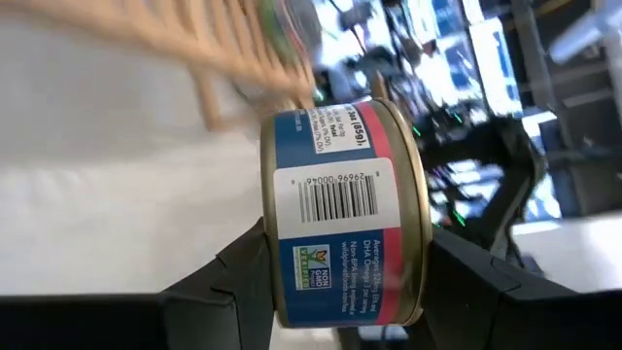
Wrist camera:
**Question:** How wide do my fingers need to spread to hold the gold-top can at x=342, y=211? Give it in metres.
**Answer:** Approx. 0.044 m

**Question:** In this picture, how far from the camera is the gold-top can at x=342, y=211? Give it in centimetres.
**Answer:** Approx. 8.3 cm

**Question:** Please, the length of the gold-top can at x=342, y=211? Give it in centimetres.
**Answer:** Approx. 6.8 cm

